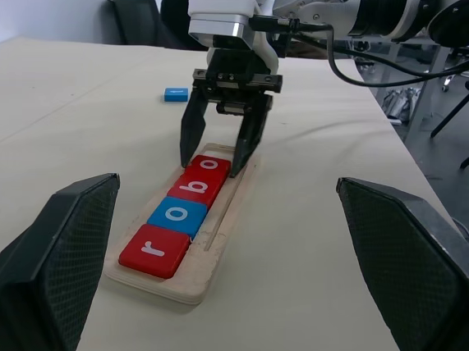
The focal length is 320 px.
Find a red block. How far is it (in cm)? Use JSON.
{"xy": [155, 251], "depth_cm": 18.6}
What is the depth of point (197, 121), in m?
0.284
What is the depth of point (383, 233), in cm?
7.6
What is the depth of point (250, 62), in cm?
24.9
